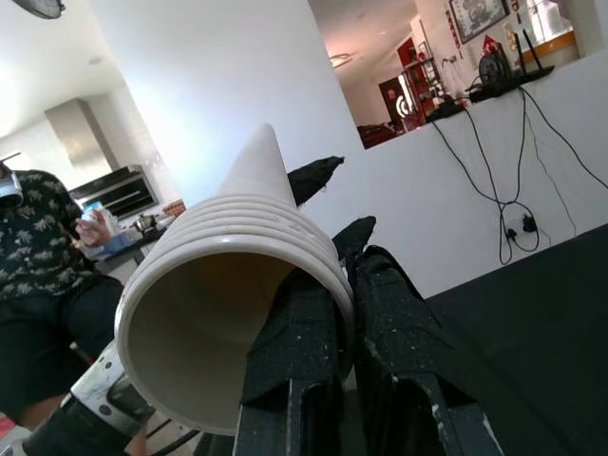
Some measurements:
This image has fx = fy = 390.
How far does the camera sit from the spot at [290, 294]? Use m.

I'd estimate 0.073 meters.

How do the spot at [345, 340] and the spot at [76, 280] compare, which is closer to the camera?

The spot at [345, 340] is closer.

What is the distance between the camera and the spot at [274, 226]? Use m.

It's roughly 0.079 meters from the lens.

